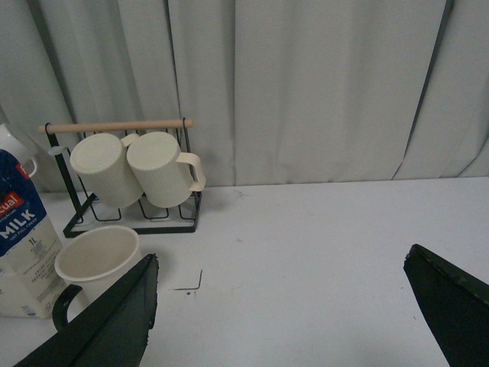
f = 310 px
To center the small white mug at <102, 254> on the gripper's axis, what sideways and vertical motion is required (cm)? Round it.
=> The gripper should go 20 centimetres left and 21 centimetres down.
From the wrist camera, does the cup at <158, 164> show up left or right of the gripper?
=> The answer is left.
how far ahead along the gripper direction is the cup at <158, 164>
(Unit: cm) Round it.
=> That'd be 30 centimetres.
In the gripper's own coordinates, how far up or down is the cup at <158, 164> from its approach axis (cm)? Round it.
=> The up/down move of the end effector in its own frame that lines it up with the cup at <158, 164> is 11 centimetres down.
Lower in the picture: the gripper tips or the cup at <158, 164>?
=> In the picture, the gripper tips appear lower than the cup at <158, 164>.
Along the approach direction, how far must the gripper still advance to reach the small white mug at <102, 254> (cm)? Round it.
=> 23 centimetres more.
